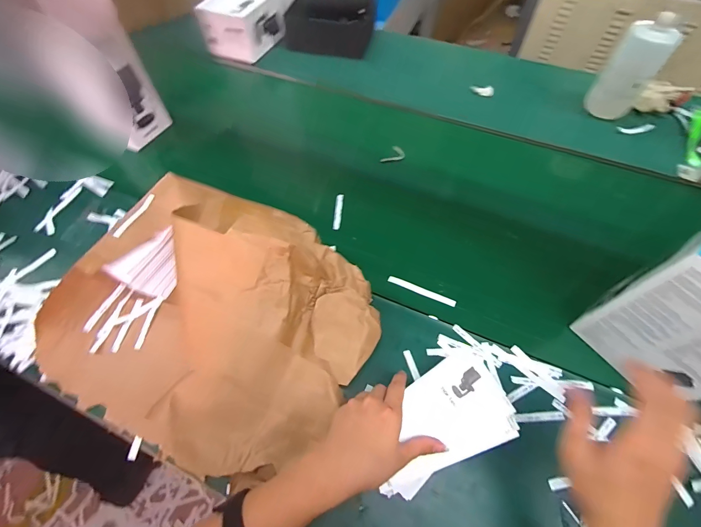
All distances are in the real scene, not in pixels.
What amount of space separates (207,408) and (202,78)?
3.943 feet

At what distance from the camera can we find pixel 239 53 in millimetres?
1006

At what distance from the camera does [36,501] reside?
1051mm

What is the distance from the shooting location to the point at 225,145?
4.798 ft

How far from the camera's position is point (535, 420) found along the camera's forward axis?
474 mm

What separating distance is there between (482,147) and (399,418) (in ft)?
3.02

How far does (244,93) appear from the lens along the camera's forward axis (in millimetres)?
1358

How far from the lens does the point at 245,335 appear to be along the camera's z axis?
452 millimetres

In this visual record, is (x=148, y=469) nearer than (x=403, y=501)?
No

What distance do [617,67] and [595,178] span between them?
0.25m

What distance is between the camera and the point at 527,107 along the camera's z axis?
0.95 meters

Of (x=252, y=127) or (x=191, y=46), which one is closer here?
(x=191, y=46)

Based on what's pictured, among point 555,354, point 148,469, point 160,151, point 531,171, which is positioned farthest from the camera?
point 148,469

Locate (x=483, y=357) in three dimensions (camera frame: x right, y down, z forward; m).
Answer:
(0.207, 0.147, 0.522)

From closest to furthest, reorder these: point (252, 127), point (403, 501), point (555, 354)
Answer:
point (403, 501) < point (555, 354) < point (252, 127)

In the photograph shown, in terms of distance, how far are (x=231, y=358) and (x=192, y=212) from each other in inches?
9.77

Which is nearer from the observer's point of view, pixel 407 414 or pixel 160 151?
pixel 407 414

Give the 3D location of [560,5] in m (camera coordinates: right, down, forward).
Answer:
(0.965, -1.183, 1.540)

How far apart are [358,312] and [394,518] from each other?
266 mm

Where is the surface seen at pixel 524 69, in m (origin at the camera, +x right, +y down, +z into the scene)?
(0.484, -0.539, 0.934)

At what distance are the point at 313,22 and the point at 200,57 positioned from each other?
1.408 feet

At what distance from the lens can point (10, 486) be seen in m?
1.08

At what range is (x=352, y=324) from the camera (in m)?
0.48
